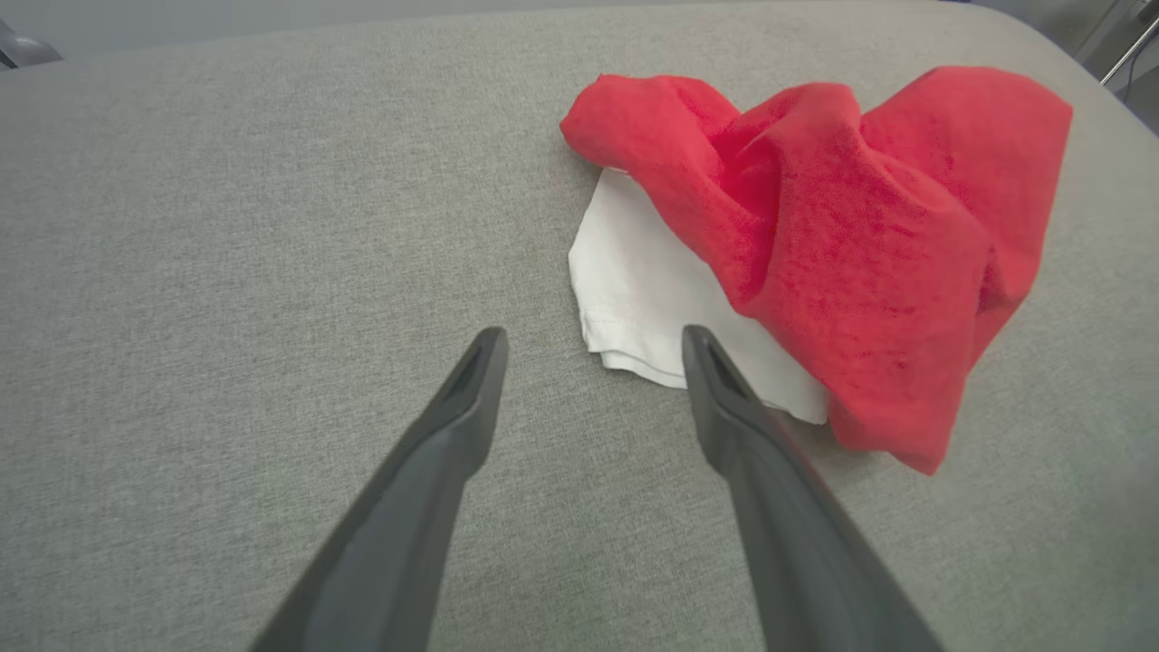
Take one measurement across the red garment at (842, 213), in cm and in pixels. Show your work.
True span ≈ 19.4 cm
Opposite edges: (591, 84), (1020, 305)
Span in the image = √((1020 - 591)² + (305 - 84)²) = 483 px
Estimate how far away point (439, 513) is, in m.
0.069
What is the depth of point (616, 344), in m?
0.190
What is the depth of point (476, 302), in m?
0.196
